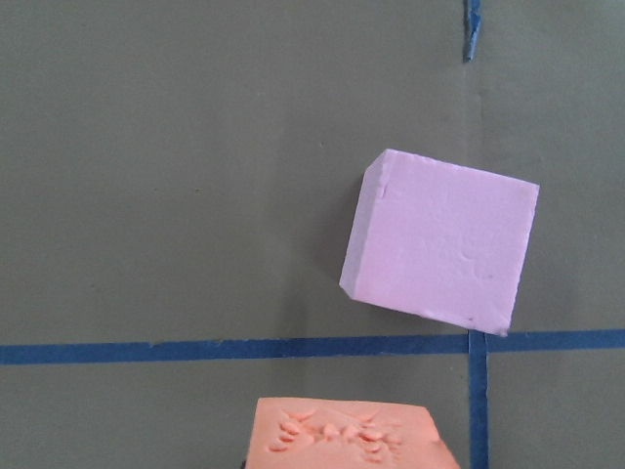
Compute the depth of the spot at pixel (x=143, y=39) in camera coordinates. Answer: Maybe 232 mm.
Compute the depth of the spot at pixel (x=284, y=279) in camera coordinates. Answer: Maybe 232 mm.
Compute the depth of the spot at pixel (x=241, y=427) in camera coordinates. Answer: Maybe 230 mm.
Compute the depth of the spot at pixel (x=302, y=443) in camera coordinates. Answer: Maybe 131 mm.
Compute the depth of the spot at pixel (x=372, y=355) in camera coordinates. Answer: Maybe 233 mm.
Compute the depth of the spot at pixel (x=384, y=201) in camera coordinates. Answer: Maybe 176 mm.
